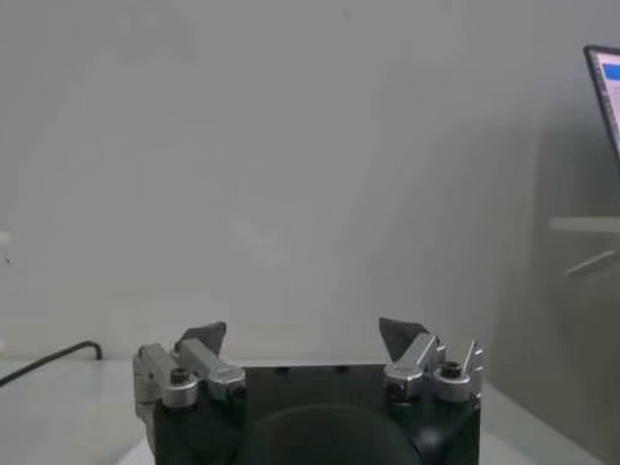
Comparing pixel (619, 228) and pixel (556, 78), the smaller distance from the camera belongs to pixel (619, 228).
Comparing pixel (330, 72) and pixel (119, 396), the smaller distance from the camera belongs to pixel (119, 396).
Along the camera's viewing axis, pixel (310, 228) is 0.59 m out.
